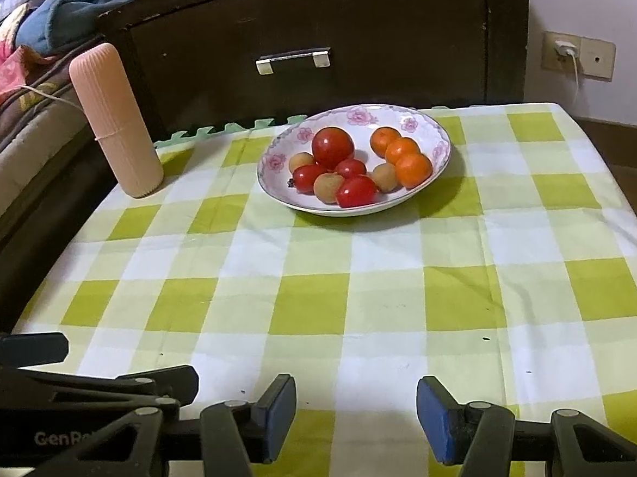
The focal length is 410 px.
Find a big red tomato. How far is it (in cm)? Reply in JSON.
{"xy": [333, 143], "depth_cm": 36.7}
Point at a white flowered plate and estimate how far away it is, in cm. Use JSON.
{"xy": [432, 128], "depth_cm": 37.7}
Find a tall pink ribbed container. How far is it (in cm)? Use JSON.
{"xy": [115, 119], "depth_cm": 35.2}
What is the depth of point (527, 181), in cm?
35.2
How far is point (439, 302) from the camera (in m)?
0.287
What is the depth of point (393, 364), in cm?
26.2
